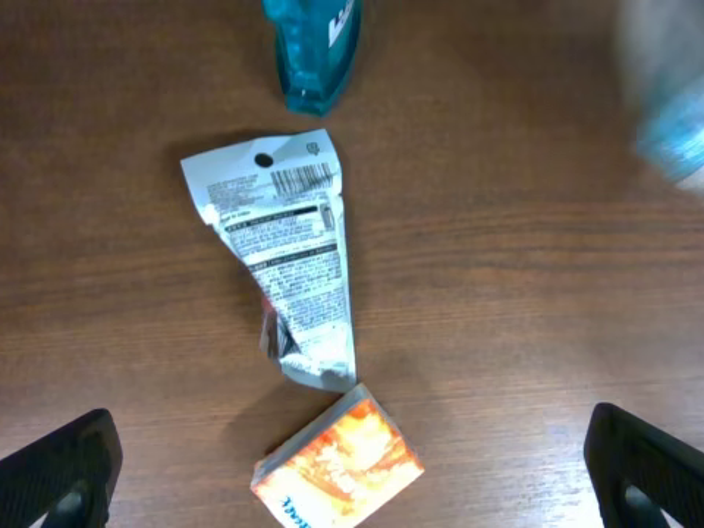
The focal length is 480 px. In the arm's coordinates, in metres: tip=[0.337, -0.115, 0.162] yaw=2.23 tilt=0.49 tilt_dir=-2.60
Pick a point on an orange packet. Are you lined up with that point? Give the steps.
Orange packet: pixel (346, 464)
Spot straight below the gripper: (335, 338)
Error right in the image: about 0.006 m
Error up in the image: about -0.061 m
Image right, in the arm's axes = (cos(yaw), sin(yaw)) = (cos(2.23), sin(2.23)) = (-0.612, 0.790)
Image up, in the arm's axes = (-sin(yaw), cos(yaw)) = (-0.790, -0.612)
Move = error right * image right + error up * image up = 0.006 * (-0.612, 0.790) + (-0.061) * (-0.790, -0.612) = (0.045, 0.042) m
New position = tip + move = (0.337, -0.115) + (0.045, 0.042) = (0.382, -0.073) m
Distance to move = sqrt(0.045^2 + 0.042^2) = 0.062 m
Lined up (within 0.02 m)? 0.062 >= 0.02, so no
